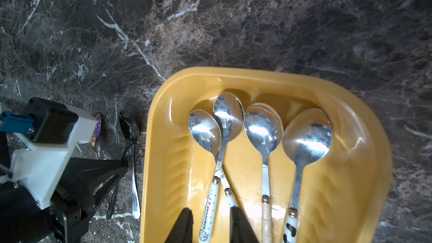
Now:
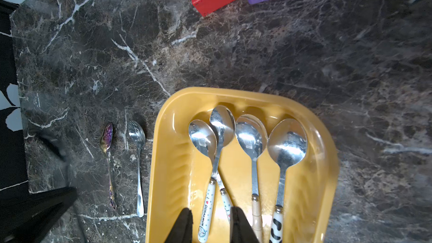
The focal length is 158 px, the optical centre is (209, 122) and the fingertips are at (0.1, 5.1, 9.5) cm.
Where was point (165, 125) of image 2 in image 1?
[160, 115]
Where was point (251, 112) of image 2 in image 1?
[264, 100]
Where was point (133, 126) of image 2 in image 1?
[125, 117]
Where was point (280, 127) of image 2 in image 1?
[299, 118]
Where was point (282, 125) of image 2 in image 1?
[303, 115]
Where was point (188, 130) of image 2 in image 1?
[187, 122]
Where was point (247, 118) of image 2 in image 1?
[259, 107]
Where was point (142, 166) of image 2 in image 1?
[135, 161]
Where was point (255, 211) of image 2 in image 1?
[265, 214]
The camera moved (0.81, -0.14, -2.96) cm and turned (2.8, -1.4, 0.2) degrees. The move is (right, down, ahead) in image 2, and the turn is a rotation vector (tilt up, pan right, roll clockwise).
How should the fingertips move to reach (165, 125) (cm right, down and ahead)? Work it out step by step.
In image 1: (160, 115)
Lens distortion: small
With the camera's turn undone = (160, 115) rotated by (-2.8, 1.4, -0.2) degrees = (164, 123)
Parallax in y = 123 - 125 = -2 px, too small to triangulate
Estimated depth: about 17.9 cm
Right of the camera = (x - centre x) * depth / focal length = (165 - 209) * 17.9 / 158 = -5.0 cm
Down from the camera = (y - centre y) * depth / focal length = (125 - 122) * 17.9 / 158 = 0.3 cm
Offset = (right, down, depth) - fingertips = (-5.0, 0.3, 17.9) - (0.1, 5.1, 9.5) = (-5.1, -4.8, 8.4) cm
Would the fingertips close on that exact spot? no
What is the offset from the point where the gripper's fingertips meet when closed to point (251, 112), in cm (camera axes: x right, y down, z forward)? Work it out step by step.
In image 1: (264, 100)
Lens distortion: small
With the camera's turn undone = (264, 100) rotated by (-2.8, 1.4, -0.2) degrees = (268, 107)
Parallax in x = 268 - 251 = 17 px
Pixels from centre = 268 - 209 = 59 px
Depth = (focal length * move right - pixels from centre * move ahead) / parallax = (158 * 0.81 - 59 * (-2.96)) / 17 = (127.98 - (-174.64)) / 17 = 302.62 / 17 = 17.8 cm
Right of the camera = (x - centre x) * depth / focal length = (251 - 209) * 17.8 / 158 = 4.7 cm
Down from the camera = (y - centre y) * depth / focal length = (112 - 122) * 17.8 / 158 = -1.1 cm
Offset = (right, down, depth) - fingertips = (4.7, -1.1, 17.8) - (0.1, 5.1, 9.5) = (4.6, -6.2, 8.3) cm
Would the fingertips close on that exact spot? no
